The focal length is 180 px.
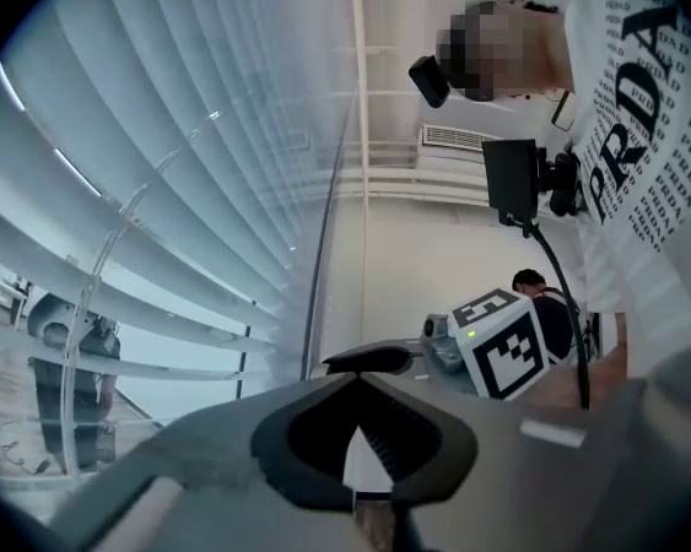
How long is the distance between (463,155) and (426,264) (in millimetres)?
1186

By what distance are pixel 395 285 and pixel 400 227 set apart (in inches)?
26.91

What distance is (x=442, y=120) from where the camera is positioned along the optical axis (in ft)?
4.728

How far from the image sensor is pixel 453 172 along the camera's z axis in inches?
61.64

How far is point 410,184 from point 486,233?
1070 millimetres

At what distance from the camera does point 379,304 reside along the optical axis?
5.187ft

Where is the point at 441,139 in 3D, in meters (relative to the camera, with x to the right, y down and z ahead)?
(0.925, -1.334, 1.428)

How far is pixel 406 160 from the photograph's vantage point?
1.837m

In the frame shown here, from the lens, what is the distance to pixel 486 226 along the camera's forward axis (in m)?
1.833

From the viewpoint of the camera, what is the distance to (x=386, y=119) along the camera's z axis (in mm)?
1558

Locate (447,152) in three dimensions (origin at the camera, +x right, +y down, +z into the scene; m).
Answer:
(0.996, -1.215, 1.475)

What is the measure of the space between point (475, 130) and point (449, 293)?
5.906ft

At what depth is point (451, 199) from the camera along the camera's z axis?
1.670 metres

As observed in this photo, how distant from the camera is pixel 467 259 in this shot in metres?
1.674
